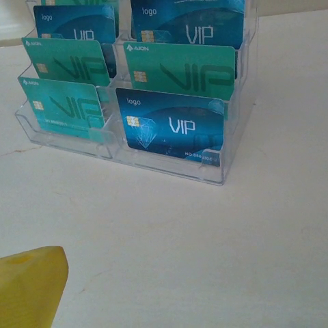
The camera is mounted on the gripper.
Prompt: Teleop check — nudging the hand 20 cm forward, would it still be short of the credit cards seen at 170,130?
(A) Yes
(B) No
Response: (B)

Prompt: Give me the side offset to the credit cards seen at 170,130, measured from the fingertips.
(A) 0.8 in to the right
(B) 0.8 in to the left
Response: (B)

